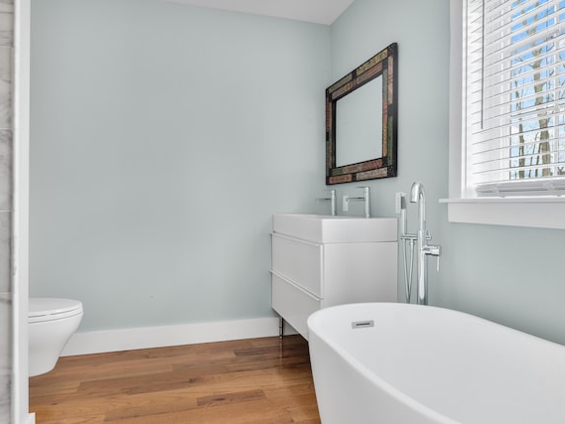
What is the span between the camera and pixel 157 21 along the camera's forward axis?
3.05 meters

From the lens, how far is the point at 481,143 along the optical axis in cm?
186

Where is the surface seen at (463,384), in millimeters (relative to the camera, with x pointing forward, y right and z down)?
(1548, 658, 629)

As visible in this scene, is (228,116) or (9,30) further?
(228,116)

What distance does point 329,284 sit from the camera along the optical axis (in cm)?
225

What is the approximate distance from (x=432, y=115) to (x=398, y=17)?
27.2 inches

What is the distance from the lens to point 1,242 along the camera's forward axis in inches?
67.1

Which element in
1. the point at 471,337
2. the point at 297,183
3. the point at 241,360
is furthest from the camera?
the point at 297,183

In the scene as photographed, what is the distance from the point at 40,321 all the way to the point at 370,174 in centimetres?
201

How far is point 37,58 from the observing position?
2811 millimetres

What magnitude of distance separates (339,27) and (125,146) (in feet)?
5.93

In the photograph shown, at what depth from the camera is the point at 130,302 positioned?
9.85 feet

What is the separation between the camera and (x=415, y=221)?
7.43ft

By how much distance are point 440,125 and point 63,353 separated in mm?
2719

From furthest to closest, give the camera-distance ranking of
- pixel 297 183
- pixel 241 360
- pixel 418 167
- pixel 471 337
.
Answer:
1. pixel 297 183
2. pixel 241 360
3. pixel 418 167
4. pixel 471 337

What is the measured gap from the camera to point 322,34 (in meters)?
3.41

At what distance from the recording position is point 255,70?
326 centimetres

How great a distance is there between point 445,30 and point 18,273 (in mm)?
2177

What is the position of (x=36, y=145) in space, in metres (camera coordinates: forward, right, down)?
(2.80, -1.59, -0.43)

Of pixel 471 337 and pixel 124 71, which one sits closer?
pixel 471 337

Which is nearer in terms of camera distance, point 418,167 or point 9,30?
point 9,30

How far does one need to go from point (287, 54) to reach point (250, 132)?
69 centimetres

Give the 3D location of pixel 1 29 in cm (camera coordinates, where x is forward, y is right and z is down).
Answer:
(168, -108, -71)
